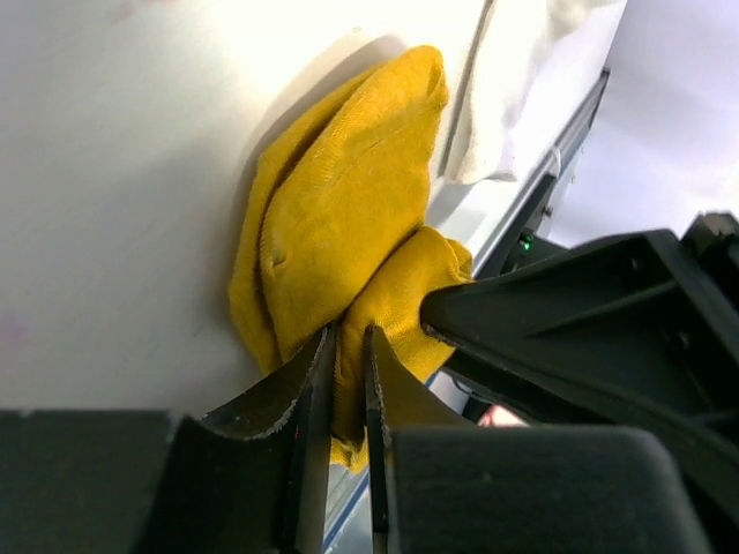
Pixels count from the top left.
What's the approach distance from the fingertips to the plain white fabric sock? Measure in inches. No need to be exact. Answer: About 4 in along the axis.
